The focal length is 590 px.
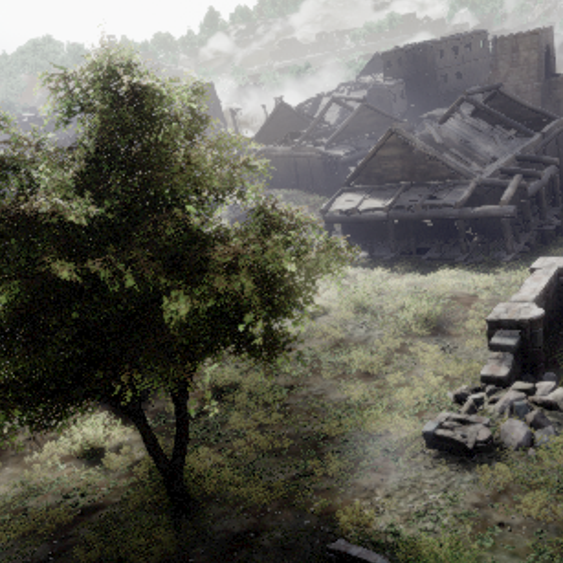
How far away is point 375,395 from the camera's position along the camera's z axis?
18.2 meters

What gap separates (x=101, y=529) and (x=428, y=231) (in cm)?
2538

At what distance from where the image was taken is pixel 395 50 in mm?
73953

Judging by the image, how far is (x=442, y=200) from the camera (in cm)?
3054

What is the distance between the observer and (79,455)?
1698 centimetres

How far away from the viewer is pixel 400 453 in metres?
14.6

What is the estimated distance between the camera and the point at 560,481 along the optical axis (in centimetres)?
1264

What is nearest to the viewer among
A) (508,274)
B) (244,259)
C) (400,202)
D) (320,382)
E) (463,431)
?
(244,259)

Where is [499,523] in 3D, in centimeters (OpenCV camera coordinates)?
(471, 521, 1169)

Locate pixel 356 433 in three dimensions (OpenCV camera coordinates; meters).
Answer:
(2.16, 4.33, 16.09)

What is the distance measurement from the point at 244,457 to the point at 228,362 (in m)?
5.63

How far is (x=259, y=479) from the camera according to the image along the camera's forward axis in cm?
1448

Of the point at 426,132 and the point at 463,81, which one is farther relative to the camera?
the point at 463,81

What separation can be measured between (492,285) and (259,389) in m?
12.2

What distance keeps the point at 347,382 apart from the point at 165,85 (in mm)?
11431

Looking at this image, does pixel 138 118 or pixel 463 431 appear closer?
pixel 138 118

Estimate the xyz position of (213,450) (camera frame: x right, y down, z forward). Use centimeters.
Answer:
(-183, 473, 1614)

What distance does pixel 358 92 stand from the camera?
6753 cm

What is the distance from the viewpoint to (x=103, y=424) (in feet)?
59.8

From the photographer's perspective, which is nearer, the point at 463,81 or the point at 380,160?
the point at 380,160

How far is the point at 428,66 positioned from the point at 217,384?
64263 mm

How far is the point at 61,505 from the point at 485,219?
2482 cm

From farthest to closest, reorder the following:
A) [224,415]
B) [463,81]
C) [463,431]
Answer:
[463,81]
[224,415]
[463,431]
